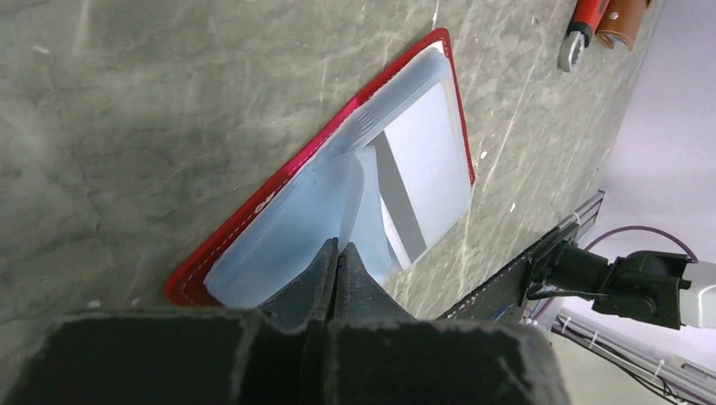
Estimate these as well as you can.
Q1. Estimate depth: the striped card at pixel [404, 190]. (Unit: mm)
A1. I'd estimate 167 mm.

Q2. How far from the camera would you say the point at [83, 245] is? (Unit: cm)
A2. Close to 9.7 cm.

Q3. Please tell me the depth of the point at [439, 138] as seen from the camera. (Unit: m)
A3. That's 0.170 m.

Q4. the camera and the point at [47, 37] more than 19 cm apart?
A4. no

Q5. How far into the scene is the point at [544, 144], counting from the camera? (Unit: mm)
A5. Estimated at 347 mm.

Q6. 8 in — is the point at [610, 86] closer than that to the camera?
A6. no

